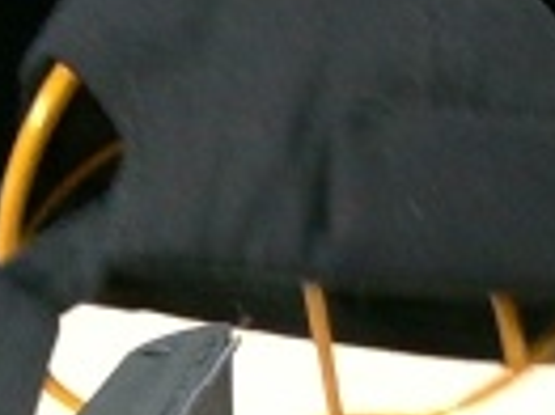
Query: For this image, is the cap at (366, 112) less than 26 centimetres away from the camera? (Y/N)
Result: Y
Query: Between the spot at (510, 273) and the cap at (366, 112), what's the distance, in centimeters? Number only.
Result: 4
Query: Which of the spot at (124, 52) and the spot at (502, 404) is the camera farther from?
Result: spot at (502, 404)
